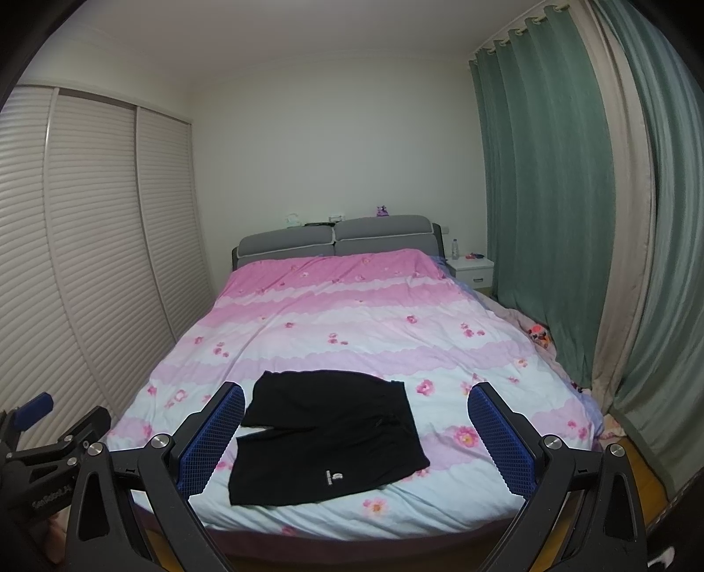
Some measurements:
Give me the depth of the white nightstand @ column 471, row 270.
=> 2.40 m
Need depth of point column 423, row 129 from the camera.
=> 2.17 m
How much distance separates the camera from point column 316, row 82?
=> 2.00 m
Distance from camera to point column 439, row 276 minus distance to point column 347, row 451: what is it?
=> 1.09 m
Which lies at the greater depth: point column 493, row 304 or point column 476, row 456?
=> point column 493, row 304
